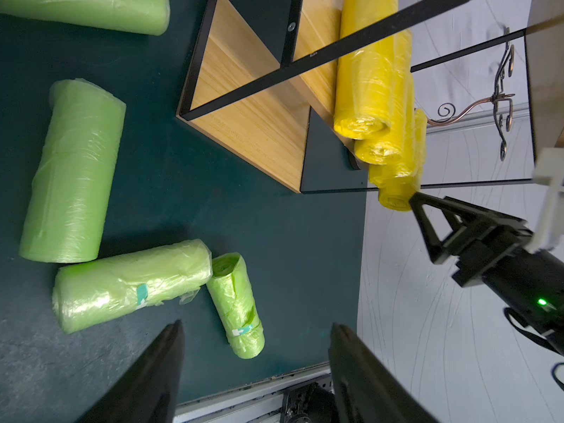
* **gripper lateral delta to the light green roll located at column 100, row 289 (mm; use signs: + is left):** +132
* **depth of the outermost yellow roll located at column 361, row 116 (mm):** 204
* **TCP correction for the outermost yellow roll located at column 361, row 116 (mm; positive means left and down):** (-89, -59)
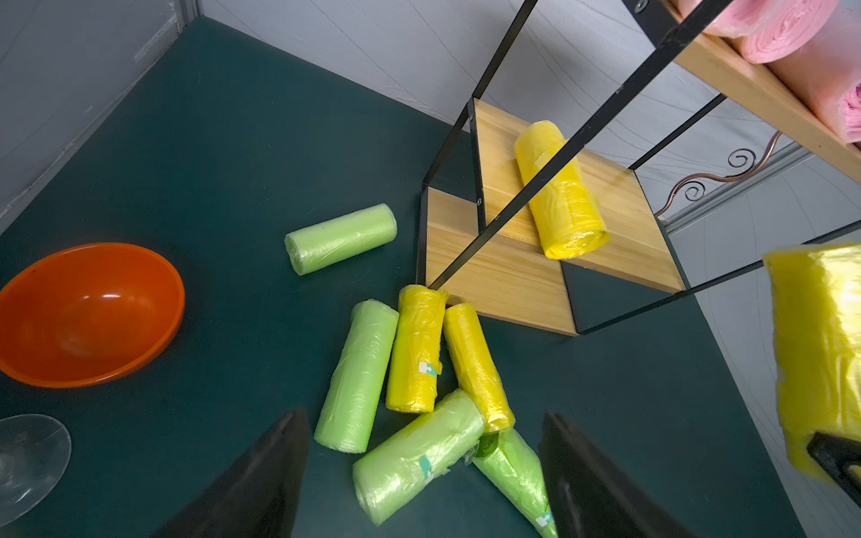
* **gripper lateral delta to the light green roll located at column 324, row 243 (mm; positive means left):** +121
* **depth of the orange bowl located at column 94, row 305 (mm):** 264
